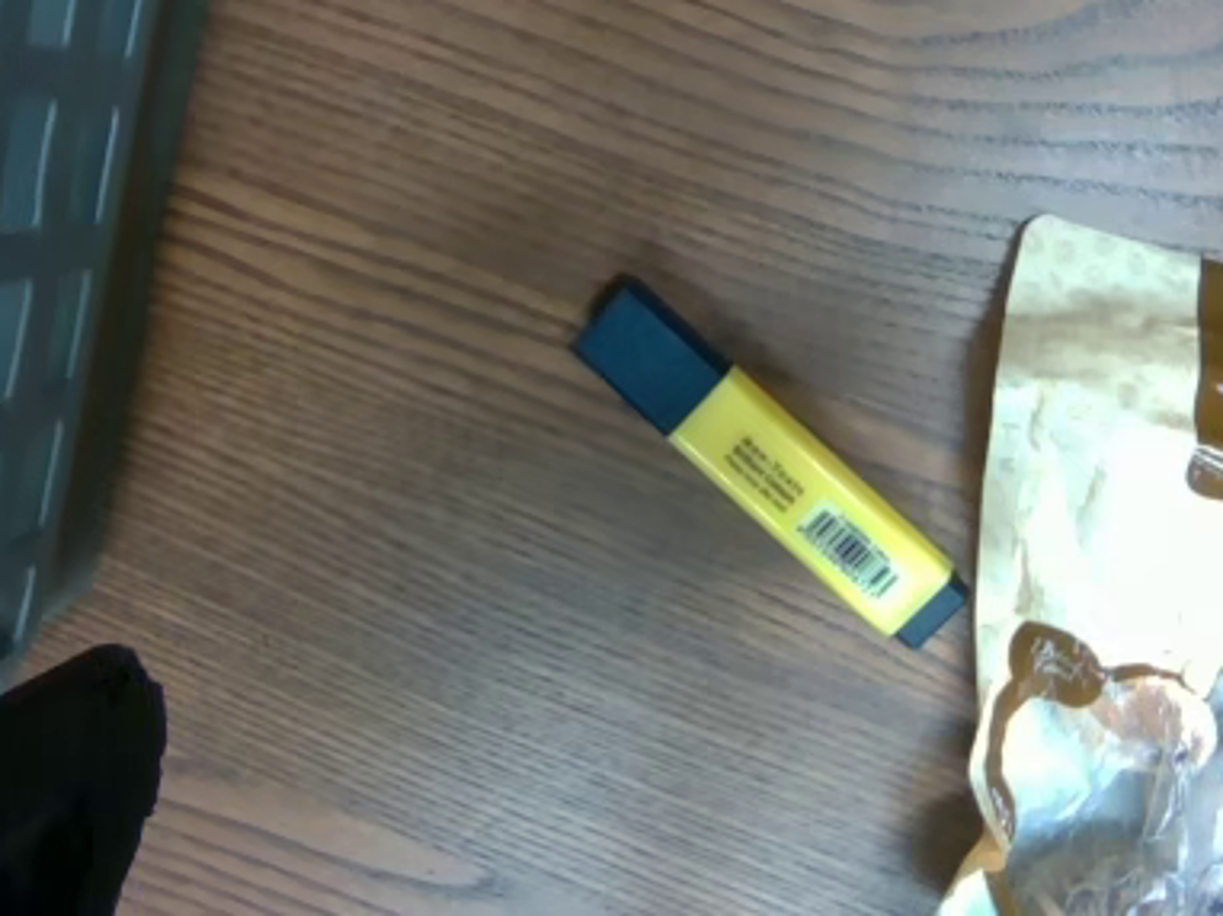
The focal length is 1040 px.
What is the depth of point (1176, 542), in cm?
23.2
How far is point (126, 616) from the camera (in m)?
0.292
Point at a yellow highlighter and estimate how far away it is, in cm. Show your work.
Pixel: (661, 366)
Edge pixels: (598, 307), (943, 622)
Apparent size = √((943 - 598)² + (622 - 307)²) = 467 px
Actual size ≈ 11.5 cm
Distance = focal length · actual size / apparent size = 1040 · 11.5 / 467 = 25.6 cm
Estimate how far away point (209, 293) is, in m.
0.276
